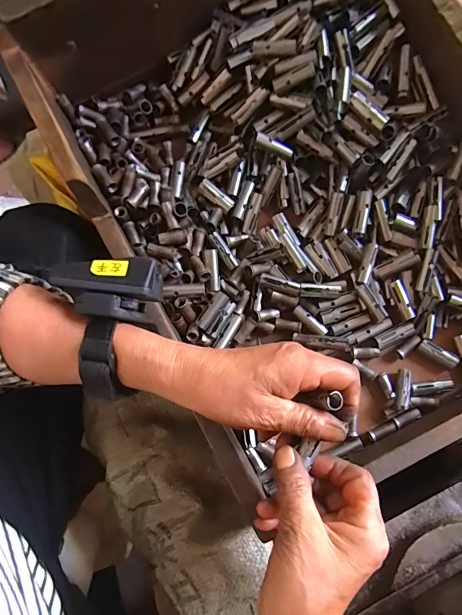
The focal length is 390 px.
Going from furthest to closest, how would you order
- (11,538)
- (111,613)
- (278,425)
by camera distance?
(111,613) → (11,538) → (278,425)

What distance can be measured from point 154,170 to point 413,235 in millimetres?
250

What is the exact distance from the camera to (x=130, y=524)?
35.4 cm

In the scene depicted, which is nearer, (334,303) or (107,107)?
(334,303)

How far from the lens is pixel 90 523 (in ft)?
1.435

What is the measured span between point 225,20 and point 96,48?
0.383ft

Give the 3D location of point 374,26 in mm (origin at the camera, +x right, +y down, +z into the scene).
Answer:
(127, -233, 363)

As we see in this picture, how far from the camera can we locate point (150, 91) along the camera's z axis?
42.8 centimetres

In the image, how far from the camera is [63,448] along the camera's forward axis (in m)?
0.456

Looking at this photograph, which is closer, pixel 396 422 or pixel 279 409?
pixel 279 409

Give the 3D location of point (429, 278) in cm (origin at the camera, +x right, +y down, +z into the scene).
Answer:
(17.7, -2.1, 33.3)

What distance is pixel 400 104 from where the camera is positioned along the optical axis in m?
0.356

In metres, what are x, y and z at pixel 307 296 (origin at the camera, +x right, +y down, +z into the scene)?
(0.073, -0.004, 0.354)

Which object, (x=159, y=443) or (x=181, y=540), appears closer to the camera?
(x=181, y=540)

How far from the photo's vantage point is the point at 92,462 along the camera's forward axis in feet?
1.489

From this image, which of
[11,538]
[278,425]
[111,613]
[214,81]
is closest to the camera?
[278,425]

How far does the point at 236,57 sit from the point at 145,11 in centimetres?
8.3

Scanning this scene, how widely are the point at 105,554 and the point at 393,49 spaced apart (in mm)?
605

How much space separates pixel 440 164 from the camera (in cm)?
34.4

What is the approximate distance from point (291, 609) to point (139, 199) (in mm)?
334

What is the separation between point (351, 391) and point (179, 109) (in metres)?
0.326

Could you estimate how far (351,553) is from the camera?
20.3 centimetres

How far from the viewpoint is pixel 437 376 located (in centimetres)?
33.7
